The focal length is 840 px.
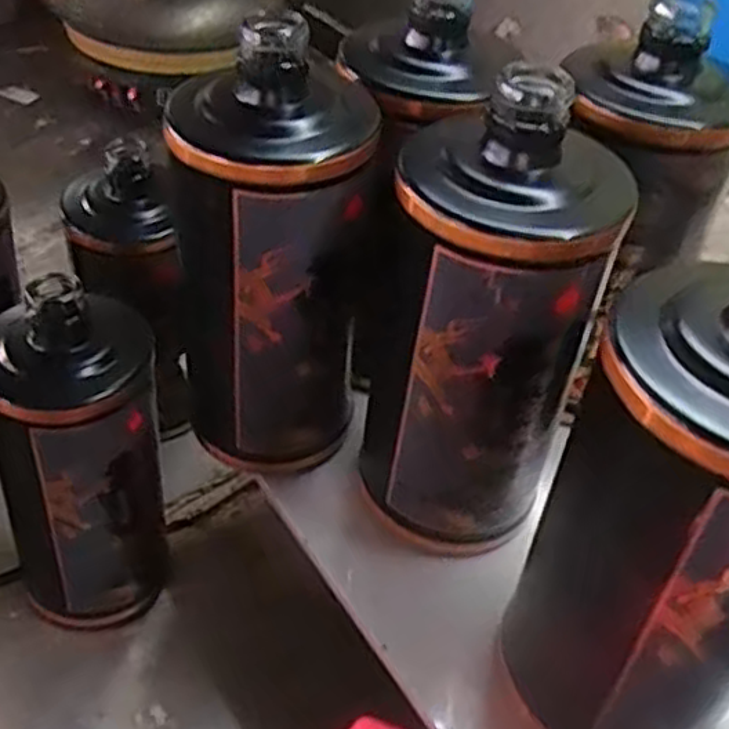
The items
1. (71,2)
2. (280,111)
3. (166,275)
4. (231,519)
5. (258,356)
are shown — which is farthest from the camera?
(71,2)

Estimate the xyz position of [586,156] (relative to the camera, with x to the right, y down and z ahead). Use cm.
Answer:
(7.2, -6.8, 27.7)

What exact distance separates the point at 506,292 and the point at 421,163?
0.198ft

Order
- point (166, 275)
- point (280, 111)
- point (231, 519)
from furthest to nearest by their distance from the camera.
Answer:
point (231, 519)
point (166, 275)
point (280, 111)

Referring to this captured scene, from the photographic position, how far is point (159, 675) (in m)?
0.439

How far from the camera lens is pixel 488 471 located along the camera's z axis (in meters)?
0.335

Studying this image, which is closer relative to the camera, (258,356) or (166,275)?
(258,356)

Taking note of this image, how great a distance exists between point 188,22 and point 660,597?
68.2 centimetres

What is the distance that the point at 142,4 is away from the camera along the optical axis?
729 mm

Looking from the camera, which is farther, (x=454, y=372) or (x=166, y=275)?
(x=166, y=275)

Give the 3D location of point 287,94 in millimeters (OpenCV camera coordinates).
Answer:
(-28, -97, 295)

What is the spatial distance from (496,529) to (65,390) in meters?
0.191

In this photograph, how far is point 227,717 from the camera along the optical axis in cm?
42.7

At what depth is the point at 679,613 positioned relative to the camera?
240 mm

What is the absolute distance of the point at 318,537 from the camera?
0.374m

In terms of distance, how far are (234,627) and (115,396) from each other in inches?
6.60

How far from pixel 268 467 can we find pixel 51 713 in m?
0.170

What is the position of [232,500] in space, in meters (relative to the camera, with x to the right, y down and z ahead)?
(-0.084, 0.085, 0.530)

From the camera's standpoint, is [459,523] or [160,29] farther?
[160,29]

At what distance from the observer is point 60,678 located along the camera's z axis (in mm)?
433

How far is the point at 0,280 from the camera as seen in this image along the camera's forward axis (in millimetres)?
459

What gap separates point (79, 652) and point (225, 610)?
0.261 feet

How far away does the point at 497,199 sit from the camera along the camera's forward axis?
27.3 cm
